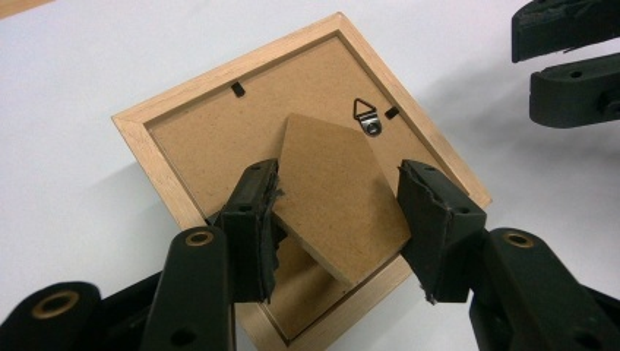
Taking depth into account, what's the distance between the surface at (239,84) and the surface at (538,43) (inches)? The direct distance between the surface at (239,84) and the surface at (538,43) works out to 5 inches.
From where the camera sits, does the surface at (146,57) lie nearer than the surface at (559,113)? Answer yes or no. No.
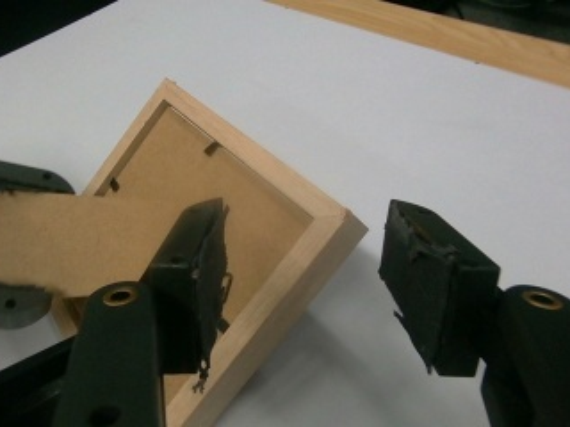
Taking depth into account, what's the distance between the surface at (184,127) and the surface at (510,96) (inches)? The direct distance between the surface at (184,127) and the surface at (510,96) works out to 9 inches.
From where the camera sits, does the surface at (291,287) lie nearer than the surface at (358,321)? Answer yes or no. Yes.
